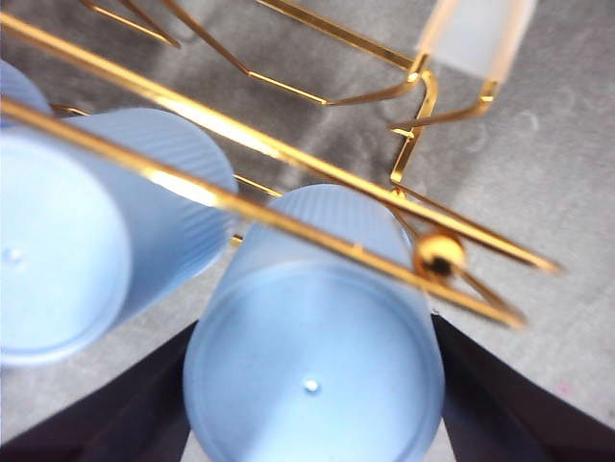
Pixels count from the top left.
<question>Tell me how far the end effector's fingertips are from the cup near (311, 376). In inches, please. Tell me briefly.</question>
<answer>Roughly 1.3 inches.</answer>
